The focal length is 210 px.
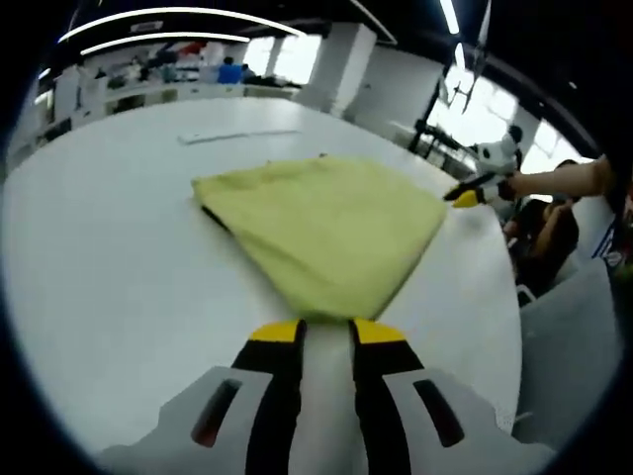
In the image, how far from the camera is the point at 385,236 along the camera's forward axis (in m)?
0.214

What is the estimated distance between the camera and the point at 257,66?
14.672ft

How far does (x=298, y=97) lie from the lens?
7.277 feet

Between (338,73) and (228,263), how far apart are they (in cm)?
445.1

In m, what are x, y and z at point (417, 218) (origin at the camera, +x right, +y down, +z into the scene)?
(0.129, -0.019, 0.272)

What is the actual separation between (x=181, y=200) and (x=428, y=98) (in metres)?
4.739

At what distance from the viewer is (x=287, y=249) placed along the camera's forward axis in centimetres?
15.4

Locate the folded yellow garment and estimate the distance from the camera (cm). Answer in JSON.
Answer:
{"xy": [320, 228], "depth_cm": 19.0}

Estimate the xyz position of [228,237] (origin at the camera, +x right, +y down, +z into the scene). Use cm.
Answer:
(-7.8, 0.5, 15.9)

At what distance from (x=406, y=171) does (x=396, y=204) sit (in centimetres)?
23.8

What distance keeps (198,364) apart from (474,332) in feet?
0.724

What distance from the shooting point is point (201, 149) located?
27.2 cm

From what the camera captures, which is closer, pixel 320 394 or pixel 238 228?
pixel 320 394

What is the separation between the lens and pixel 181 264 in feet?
0.406

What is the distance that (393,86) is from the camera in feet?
11.779

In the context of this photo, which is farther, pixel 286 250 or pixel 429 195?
pixel 429 195

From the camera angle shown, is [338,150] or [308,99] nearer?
[338,150]

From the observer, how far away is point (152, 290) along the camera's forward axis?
0.100 metres
